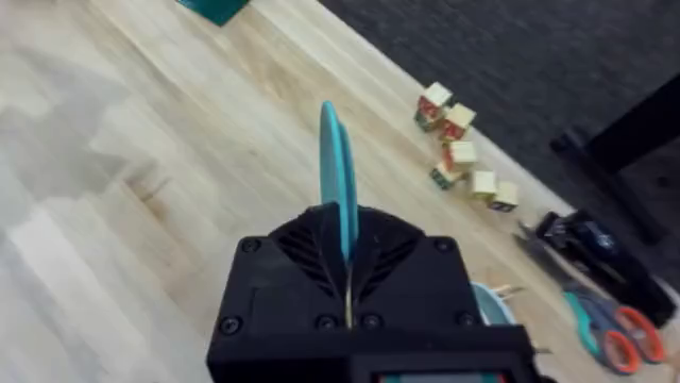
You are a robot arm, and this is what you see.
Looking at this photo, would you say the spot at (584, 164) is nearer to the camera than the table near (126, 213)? no
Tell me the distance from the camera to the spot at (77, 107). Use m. 0.543
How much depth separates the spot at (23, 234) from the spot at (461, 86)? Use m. 1.217
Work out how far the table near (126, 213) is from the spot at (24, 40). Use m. 0.334
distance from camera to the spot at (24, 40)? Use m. 0.579
